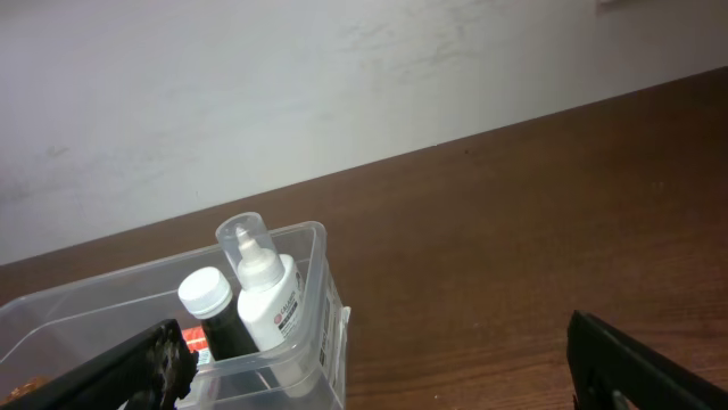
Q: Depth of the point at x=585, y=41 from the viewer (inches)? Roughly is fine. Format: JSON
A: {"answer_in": 21}
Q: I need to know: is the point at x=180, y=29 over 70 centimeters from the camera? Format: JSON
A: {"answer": false}
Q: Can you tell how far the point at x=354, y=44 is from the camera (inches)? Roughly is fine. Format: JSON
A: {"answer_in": 22}
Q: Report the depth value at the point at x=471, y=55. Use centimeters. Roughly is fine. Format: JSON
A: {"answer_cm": 55}
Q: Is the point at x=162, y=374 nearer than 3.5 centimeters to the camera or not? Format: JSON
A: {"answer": false}
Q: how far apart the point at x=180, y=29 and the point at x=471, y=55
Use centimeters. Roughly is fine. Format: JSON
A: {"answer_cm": 43}
